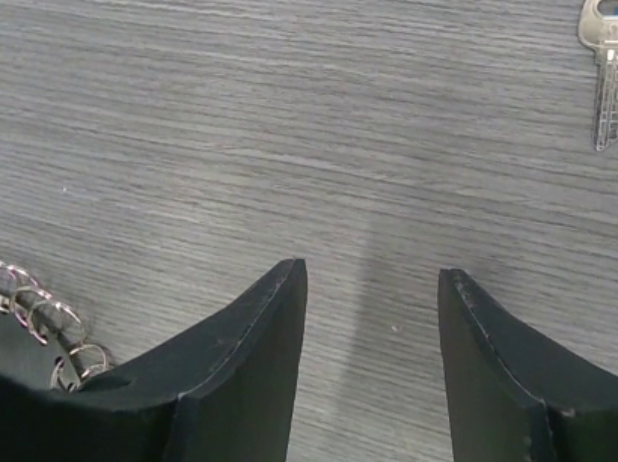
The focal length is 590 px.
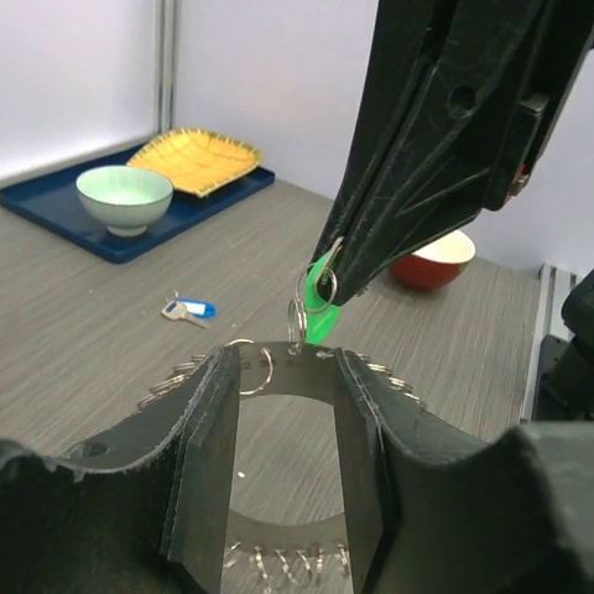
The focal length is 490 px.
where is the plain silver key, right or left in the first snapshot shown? right
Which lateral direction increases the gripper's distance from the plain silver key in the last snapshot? right
